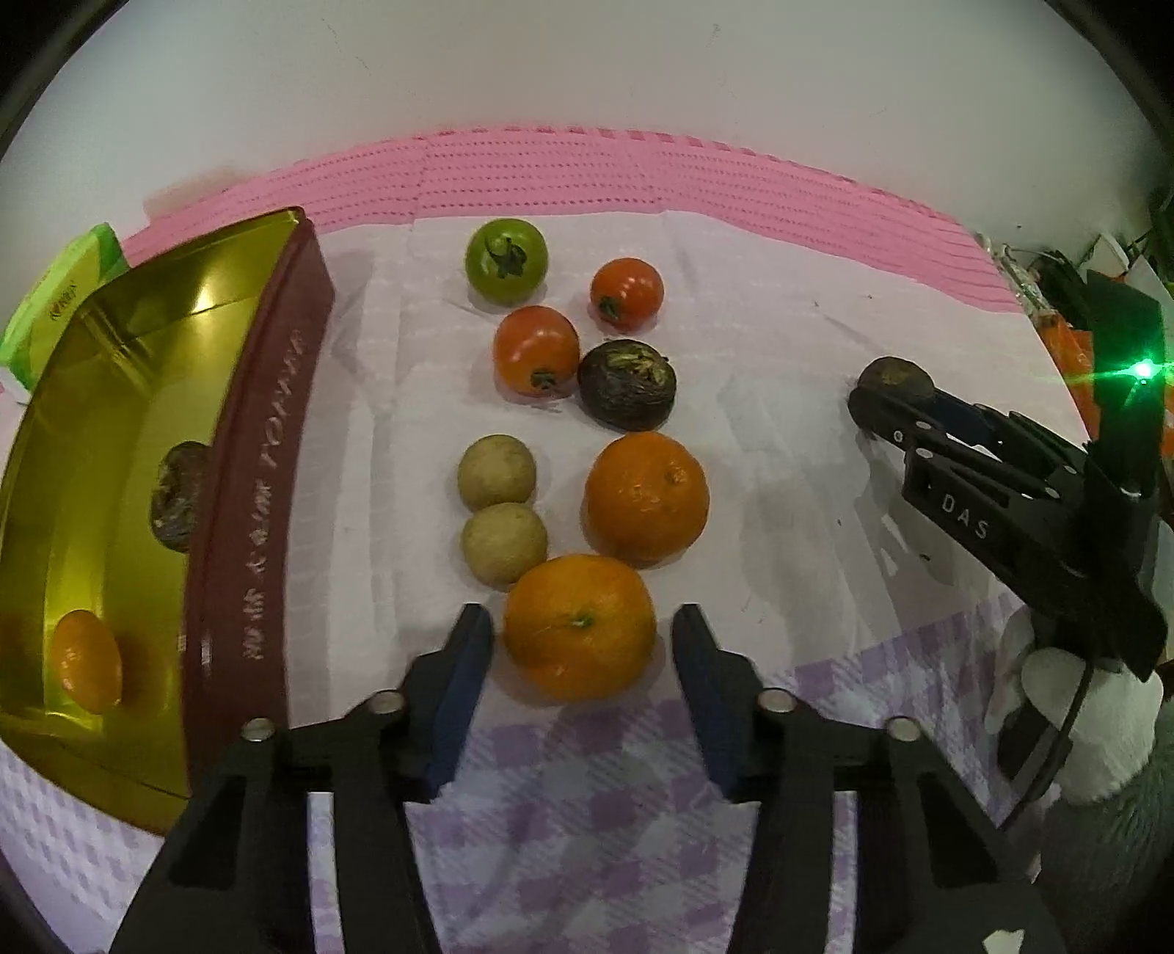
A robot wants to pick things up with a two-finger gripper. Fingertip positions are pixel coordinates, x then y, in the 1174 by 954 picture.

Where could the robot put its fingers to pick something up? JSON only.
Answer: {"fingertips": [[566, 293], [679, 321]]}

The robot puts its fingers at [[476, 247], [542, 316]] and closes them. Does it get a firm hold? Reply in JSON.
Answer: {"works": true}

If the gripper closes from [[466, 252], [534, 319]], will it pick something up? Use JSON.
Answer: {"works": true}

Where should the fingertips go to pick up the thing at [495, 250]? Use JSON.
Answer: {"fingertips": [[440, 283], [571, 278]]}

